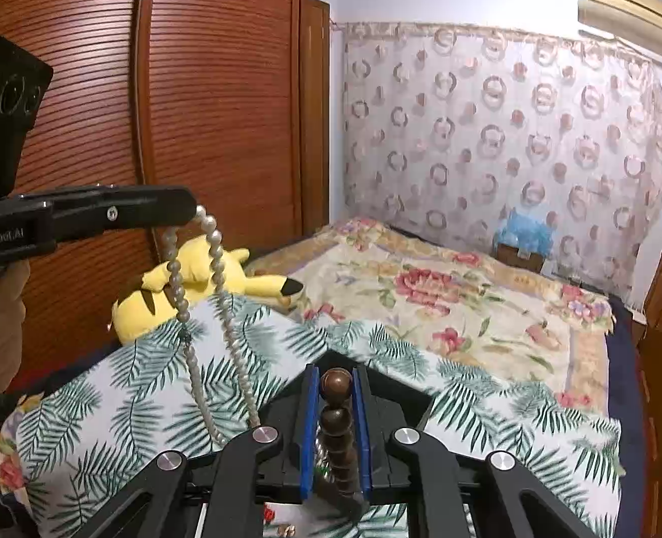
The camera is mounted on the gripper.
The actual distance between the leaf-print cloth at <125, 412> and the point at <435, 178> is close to 2071 mm.
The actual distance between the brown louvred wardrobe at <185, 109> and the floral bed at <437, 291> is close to 1096 mm.
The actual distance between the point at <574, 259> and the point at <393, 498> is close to 2088 mm.
